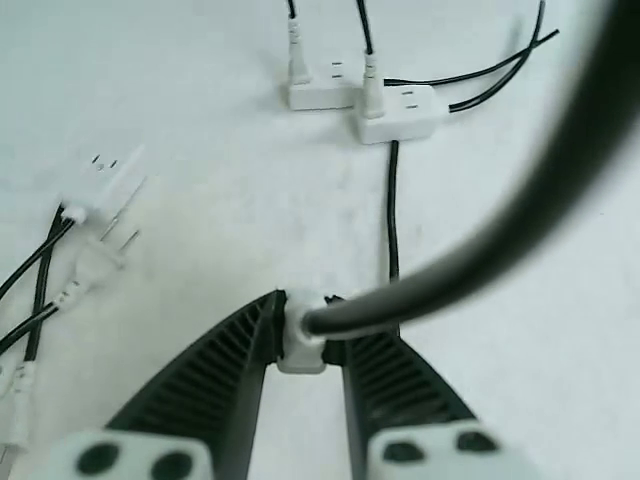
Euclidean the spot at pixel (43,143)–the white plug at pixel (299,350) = 10 inches
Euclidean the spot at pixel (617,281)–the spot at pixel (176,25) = 13 inches
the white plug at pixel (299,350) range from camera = 5 inches
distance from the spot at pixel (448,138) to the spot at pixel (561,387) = 6 inches
